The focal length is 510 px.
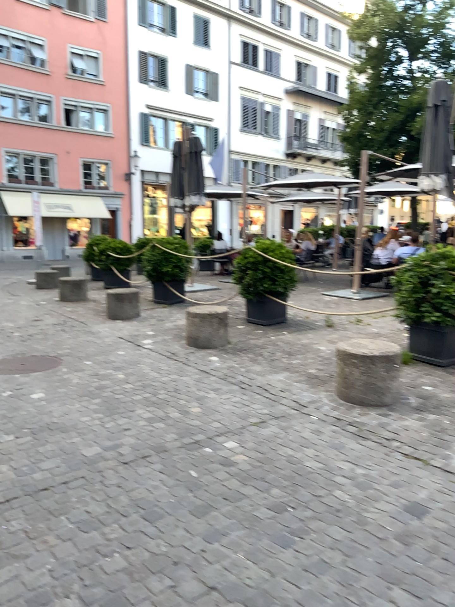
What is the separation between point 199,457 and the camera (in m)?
2.94

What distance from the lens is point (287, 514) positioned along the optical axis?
2348mm

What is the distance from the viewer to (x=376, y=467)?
285 cm

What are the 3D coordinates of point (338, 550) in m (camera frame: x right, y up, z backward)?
(0.46, -1.04, -2.08)

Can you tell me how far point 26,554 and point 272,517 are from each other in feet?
3.48

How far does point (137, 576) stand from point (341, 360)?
2394mm

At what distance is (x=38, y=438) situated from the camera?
10.4 ft

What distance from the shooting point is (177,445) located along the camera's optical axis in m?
3.10

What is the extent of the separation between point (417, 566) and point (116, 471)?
1.55 meters

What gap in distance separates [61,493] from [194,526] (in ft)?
2.41

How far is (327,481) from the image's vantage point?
2.68m

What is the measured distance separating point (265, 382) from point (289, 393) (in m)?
0.38

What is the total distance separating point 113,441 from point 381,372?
6.64 feet

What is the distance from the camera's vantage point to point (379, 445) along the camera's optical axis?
124 inches

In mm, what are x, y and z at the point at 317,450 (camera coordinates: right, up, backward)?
(551, -930, -3070)

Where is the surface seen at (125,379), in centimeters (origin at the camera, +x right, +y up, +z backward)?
(-89, -73, -447)

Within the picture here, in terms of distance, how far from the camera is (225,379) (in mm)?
4562

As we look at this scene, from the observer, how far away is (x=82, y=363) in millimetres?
4984
